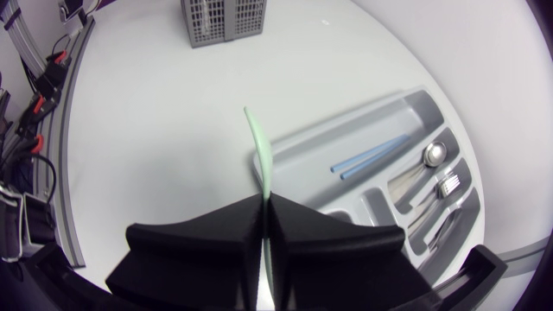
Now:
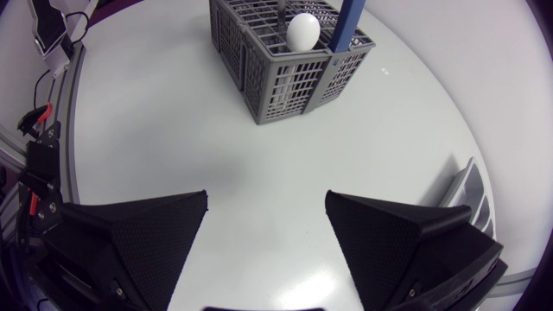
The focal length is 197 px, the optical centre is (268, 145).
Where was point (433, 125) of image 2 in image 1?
[376, 63]
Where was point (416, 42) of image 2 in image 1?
[375, 9]
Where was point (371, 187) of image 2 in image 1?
[278, 87]
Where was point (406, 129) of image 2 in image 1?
[335, 57]
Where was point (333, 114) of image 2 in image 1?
[254, 42]
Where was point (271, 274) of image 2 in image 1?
[171, 137]
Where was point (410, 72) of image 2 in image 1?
[359, 27]
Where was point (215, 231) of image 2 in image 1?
[145, 106]
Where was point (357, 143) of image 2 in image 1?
[271, 59]
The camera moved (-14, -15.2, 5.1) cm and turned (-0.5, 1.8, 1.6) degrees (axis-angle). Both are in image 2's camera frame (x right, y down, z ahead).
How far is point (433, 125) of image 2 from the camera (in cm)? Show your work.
In image 1: (376, 63)
Lens distortion: too large to triangulate
Estimated depth: about 32.3 cm
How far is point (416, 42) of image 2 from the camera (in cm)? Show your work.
In image 1: (375, 9)
Lens distortion: too large to triangulate
Estimated depth: about 43.9 cm
